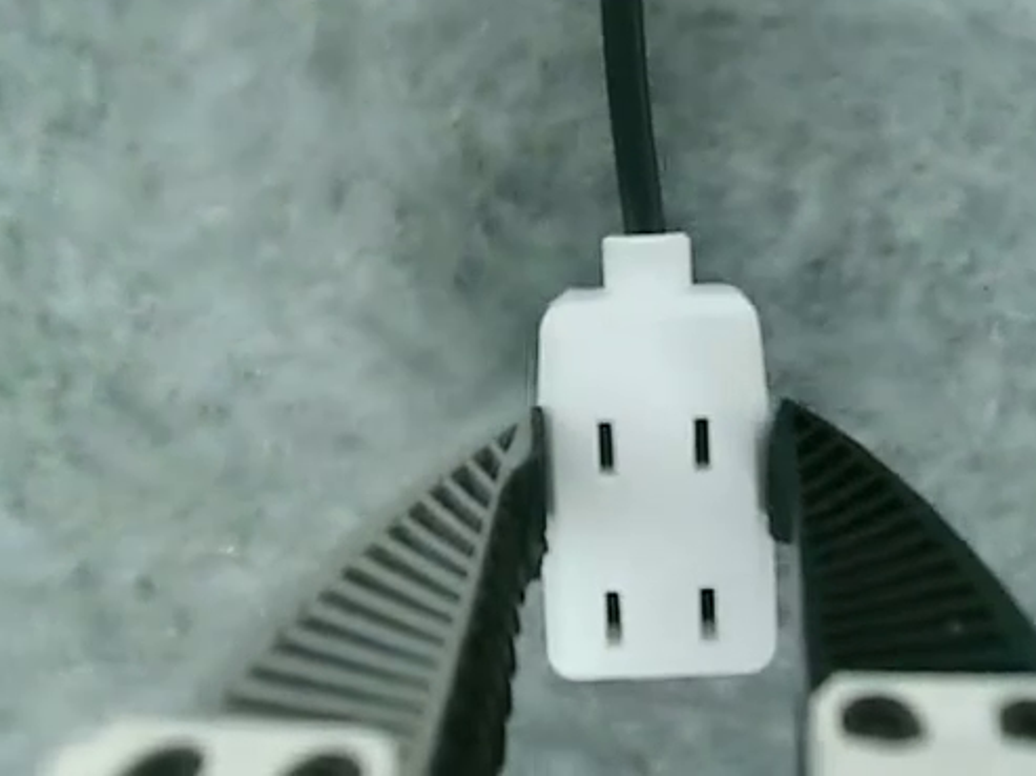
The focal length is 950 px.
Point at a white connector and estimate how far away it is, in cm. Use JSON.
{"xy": [652, 371], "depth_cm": 11.5}
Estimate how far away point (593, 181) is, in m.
0.13
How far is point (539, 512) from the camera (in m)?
0.11
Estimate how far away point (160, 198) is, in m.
0.14
